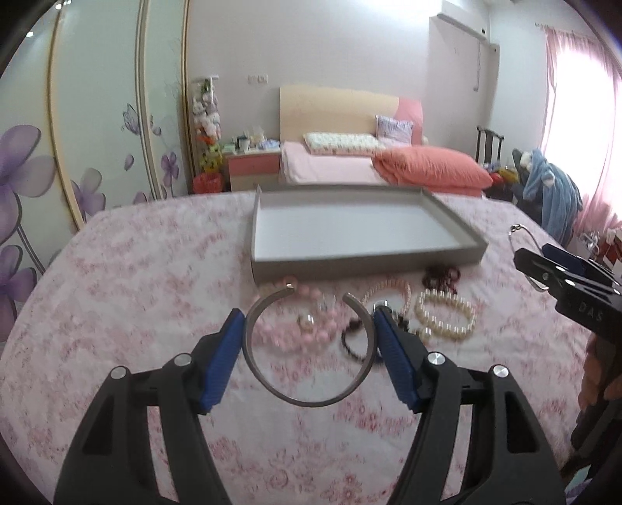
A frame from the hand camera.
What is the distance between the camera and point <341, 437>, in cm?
Roughly 13.4 cm
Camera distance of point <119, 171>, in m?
Roughly 0.919 m
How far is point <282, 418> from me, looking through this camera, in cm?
Roughly 14.6 cm
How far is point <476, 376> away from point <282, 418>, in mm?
Roughly 140 mm
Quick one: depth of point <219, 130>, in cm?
Roughly 190.5 cm
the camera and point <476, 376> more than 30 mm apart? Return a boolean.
True
